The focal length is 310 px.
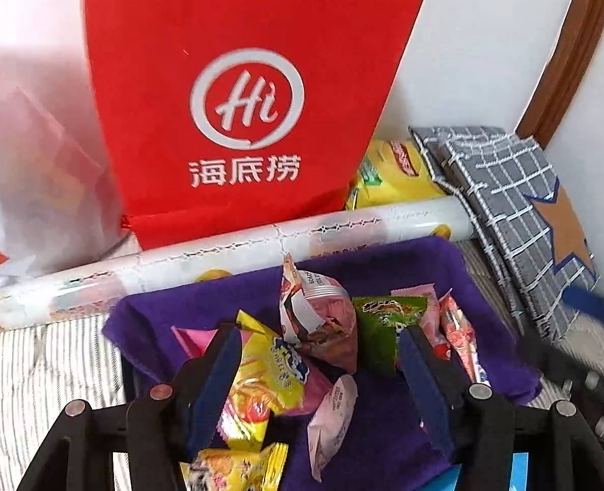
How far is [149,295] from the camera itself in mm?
231

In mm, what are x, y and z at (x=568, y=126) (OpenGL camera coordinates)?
(520, 241, -414)

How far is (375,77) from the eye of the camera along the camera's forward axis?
0.703ft

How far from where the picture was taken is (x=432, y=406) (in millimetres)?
75

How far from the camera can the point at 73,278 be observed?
0.692ft

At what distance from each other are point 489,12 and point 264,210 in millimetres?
424

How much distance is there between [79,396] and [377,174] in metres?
0.390

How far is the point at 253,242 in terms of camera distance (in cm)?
26.1

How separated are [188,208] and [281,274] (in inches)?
4.13

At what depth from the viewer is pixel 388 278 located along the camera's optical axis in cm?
29.9

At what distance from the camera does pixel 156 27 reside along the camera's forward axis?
14.2cm

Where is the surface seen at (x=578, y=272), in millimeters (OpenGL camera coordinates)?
(419, -40, -335)

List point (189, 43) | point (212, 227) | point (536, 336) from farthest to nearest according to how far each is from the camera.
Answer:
point (212, 227)
point (189, 43)
point (536, 336)

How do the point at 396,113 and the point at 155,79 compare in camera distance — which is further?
the point at 396,113

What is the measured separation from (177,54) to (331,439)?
0.270 m

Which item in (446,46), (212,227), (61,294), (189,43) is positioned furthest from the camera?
(446,46)

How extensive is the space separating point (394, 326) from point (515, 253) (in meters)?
0.181

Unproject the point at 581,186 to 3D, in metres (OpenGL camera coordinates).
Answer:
(0.541, 0.118, -0.418)

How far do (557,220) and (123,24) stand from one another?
0.571 m

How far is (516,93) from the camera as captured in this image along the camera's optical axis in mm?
430

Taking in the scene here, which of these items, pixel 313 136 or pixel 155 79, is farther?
pixel 313 136

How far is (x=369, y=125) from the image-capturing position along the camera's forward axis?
253mm

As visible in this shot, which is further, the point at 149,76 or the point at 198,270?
the point at 198,270
